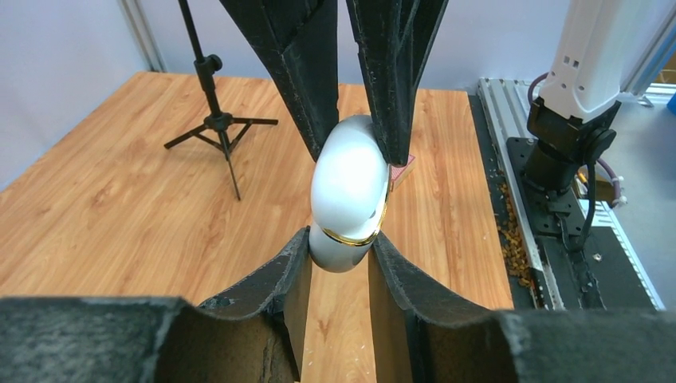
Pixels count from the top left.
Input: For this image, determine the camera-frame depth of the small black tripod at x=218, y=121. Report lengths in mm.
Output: Approx. 502 mm.
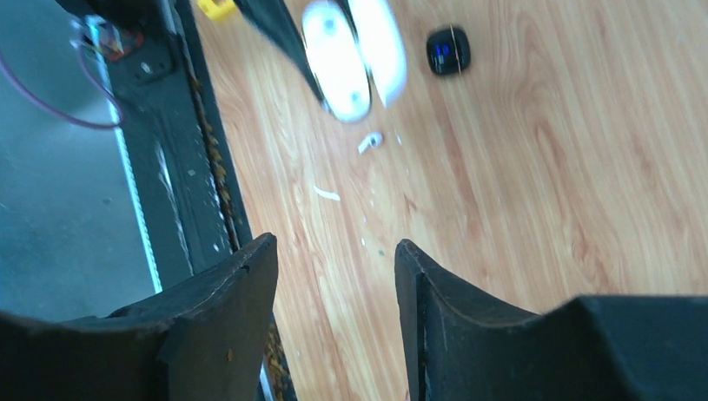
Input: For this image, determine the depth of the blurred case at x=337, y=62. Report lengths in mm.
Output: Approx. 165 mm.
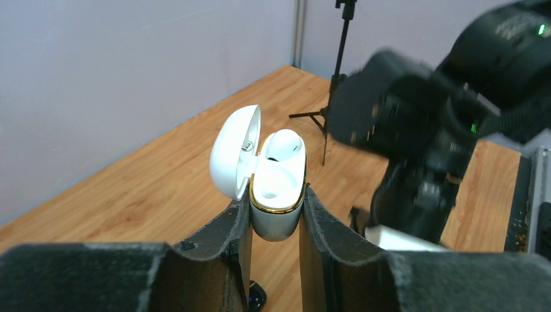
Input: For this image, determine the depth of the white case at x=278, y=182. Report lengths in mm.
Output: Approx. 116 mm.
